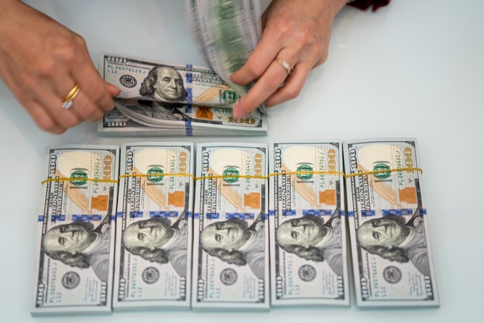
Looking at the picture, what's the actual width of the currency stack with yellow band near (76, 230)? Answer in a sentence.
=> I'd put it at 67 millimeters.
How big is the 100 dollar bill near (178, 121) along its longest side? Answer in a sentence.
=> I'd say 156 millimeters.
Please give distance of the currency stack with yellow band near (76, 230) from the bundle of us dollar bills near (171, 101). Tell me briefly.
=> 145 millimeters
From end to end, how long is the currency stack with yellow band near (76, 230)? Answer in a sentence.
=> I make the currency stack with yellow band near (76, 230) about 149 millimeters.
